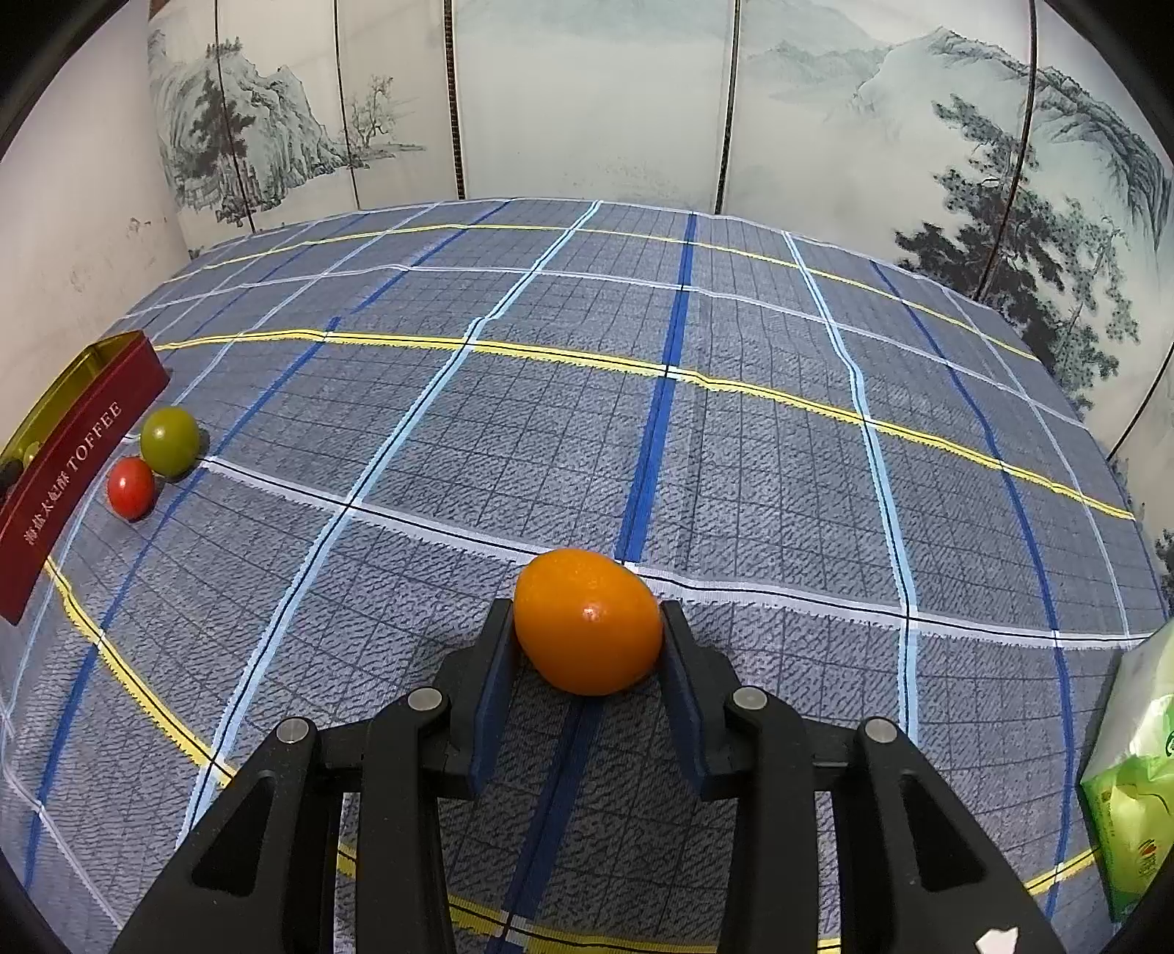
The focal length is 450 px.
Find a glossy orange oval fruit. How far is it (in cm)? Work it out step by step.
Location: (585, 614)
Opposite edges: (514, 621), (661, 621)
Size in pixels = 661 - 514 = 147 px
Real size ≈ 3.4 cm
Depth = focal length · real size / size in pixels = 450 · 3.4 / 147 = 10.4 cm
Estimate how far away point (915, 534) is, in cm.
14.5
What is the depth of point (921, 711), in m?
0.10
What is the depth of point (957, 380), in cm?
22.6
